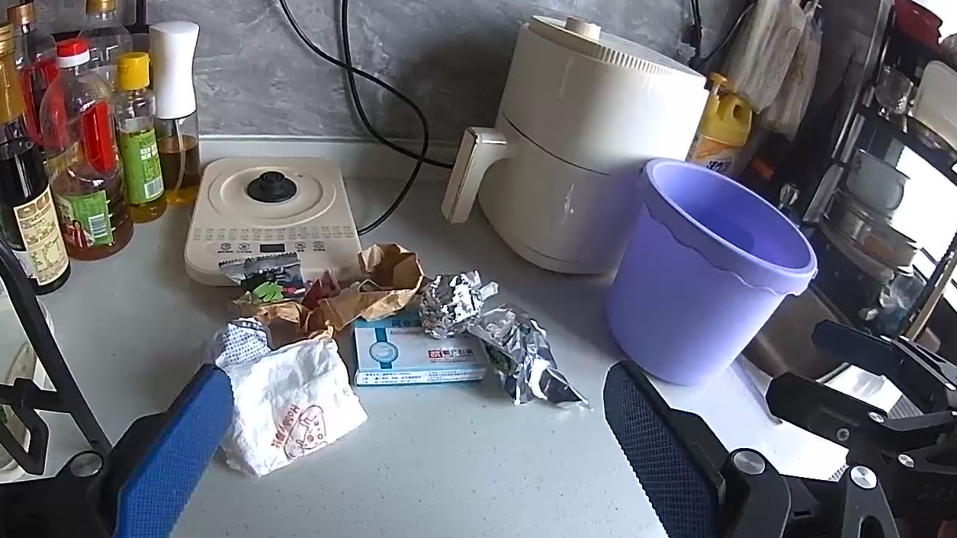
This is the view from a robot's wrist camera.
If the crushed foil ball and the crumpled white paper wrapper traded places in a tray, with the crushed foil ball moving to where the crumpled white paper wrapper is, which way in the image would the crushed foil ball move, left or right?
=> left
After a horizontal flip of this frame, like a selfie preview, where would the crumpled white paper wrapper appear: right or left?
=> right
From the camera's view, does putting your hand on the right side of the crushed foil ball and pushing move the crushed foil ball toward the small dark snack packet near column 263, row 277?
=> yes
